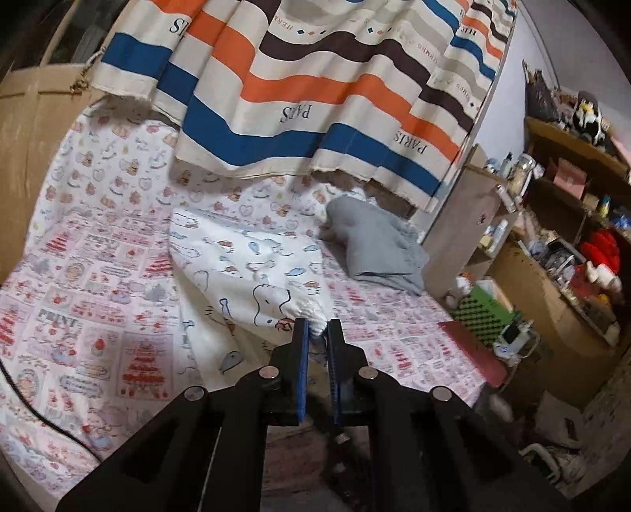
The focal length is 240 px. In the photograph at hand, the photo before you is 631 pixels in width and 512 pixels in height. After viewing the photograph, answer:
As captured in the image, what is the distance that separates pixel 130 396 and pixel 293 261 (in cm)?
32.9

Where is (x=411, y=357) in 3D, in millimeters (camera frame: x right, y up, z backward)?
(166, -160, -367)

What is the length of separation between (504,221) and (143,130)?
117.5cm

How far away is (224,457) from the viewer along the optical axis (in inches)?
1.66

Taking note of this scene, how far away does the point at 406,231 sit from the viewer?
65.6cm

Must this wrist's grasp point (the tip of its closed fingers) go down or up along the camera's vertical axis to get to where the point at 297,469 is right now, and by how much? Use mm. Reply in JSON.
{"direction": "down", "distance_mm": 141}

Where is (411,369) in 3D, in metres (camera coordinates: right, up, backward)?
(0.156, -0.170, -0.340)

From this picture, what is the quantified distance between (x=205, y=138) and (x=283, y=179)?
0.723ft

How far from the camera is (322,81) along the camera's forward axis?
41.8cm

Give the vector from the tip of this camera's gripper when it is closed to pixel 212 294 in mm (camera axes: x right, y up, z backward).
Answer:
(-79, 10, -48)

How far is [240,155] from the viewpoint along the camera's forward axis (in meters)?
0.412

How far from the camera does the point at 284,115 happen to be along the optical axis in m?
0.394

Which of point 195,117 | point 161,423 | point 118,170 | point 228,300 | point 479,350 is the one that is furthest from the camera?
point 479,350

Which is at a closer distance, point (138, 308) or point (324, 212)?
point (138, 308)

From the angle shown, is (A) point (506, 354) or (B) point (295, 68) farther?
(A) point (506, 354)

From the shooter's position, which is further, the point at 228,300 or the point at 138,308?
the point at 138,308

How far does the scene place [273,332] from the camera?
0.144m

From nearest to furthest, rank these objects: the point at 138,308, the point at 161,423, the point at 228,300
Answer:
1. the point at 161,423
2. the point at 228,300
3. the point at 138,308

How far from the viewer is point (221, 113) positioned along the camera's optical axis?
33.8 cm

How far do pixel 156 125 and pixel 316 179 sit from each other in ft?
1.354

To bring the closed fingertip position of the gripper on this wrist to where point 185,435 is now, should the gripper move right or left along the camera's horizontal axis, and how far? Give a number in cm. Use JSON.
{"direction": "left", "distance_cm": 3.5}

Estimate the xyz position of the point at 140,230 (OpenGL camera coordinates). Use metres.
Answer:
(-0.288, 0.055, -0.324)

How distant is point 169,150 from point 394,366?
585 mm

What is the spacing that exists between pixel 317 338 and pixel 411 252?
595mm

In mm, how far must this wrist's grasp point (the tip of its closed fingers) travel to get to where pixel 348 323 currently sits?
256

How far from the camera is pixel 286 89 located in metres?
0.369

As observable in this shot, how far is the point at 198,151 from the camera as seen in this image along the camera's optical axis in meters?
0.370
